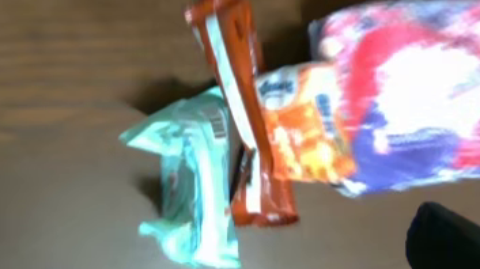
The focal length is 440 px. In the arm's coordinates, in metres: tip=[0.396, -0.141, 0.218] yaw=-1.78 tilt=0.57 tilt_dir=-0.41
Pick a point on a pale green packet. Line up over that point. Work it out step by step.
Pale green packet: pixel (186, 132)
Going straight down, the gripper lands at: (155, 152)
Error right in the picture ≈ 0.019 m
Error up in the picture ≈ 0.014 m
Picture right, in the arm's axes = (cos(yaw), sin(yaw)) = (cos(-1.78), sin(-1.78)) = (-0.208, -0.978)
Picture up, in the arm's axes = (-sin(yaw), cos(yaw)) = (0.978, -0.208)
Move = error right × picture right + error up × picture up = 0.019 × (-0.208, -0.978) + 0.014 × (0.978, -0.208) = (0.010, -0.021) m
Goal = tip + move = (0.396, -0.141) + (0.010, -0.021) = (0.406, -0.162) m
Distance to move = √(0.010² + (-0.021)²) = 0.023 m
Lined up already (within 0.02 m)? 0.023 ≥ 0.02, so no
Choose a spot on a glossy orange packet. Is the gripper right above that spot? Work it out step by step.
Glossy orange packet: pixel (220, 14)
Going straight down, the gripper lands at: (155, 152)
Error right in the picture ≈ 0.045 m
Error up in the picture ≈ 0.096 m
Picture right, in the arm's axes = (cos(yaw), sin(yaw)) = (cos(-1.78), sin(-1.78)) = (-0.208, -0.978)
Picture up, in the arm's axes = (-sin(yaw), cos(yaw)) = (0.978, -0.208)
Move = error right × picture right + error up × picture up = 0.045 × (-0.208, -0.978) + 0.096 × (0.978, -0.208) = (0.085, -0.064) m
Goal = tip + move = (0.396, -0.141) + (0.085, -0.064) = (0.481, -0.205) m
Distance to move = √(0.085² + (-0.064)²) = 0.106 m
Lined up (within 0.02 m)? 0.106 ≥ 0.02, so no
